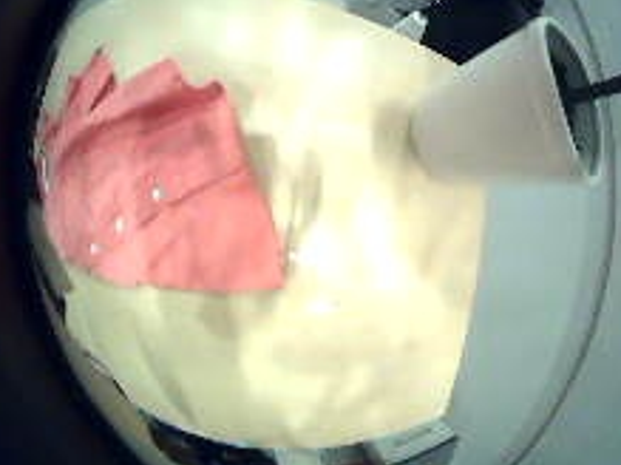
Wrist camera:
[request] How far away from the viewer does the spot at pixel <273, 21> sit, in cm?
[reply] 21.9 centimeters.
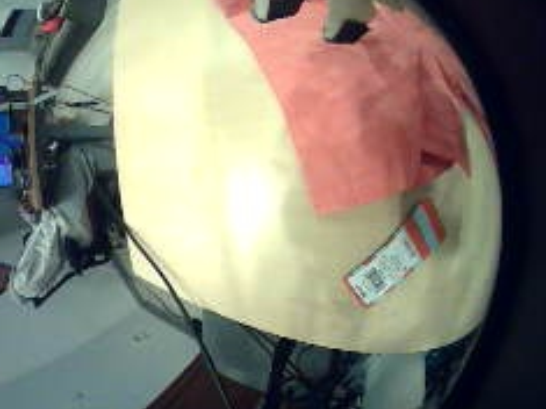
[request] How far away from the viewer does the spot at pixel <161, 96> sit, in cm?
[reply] 14.1 centimeters.
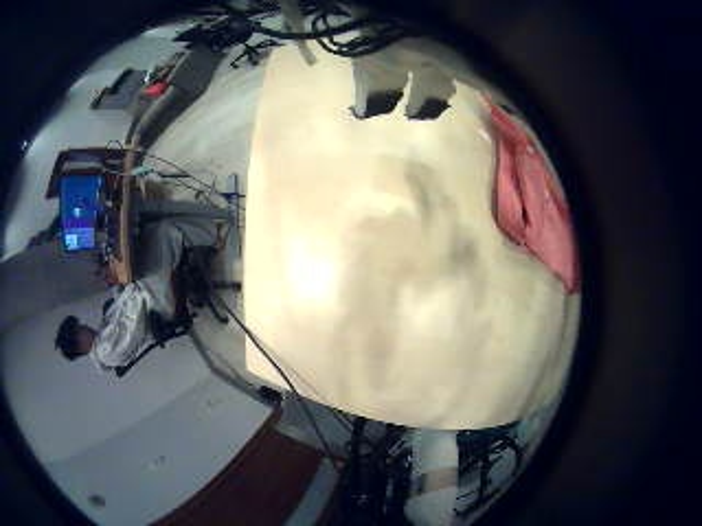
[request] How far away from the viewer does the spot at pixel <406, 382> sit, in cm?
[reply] 17.6 centimeters.
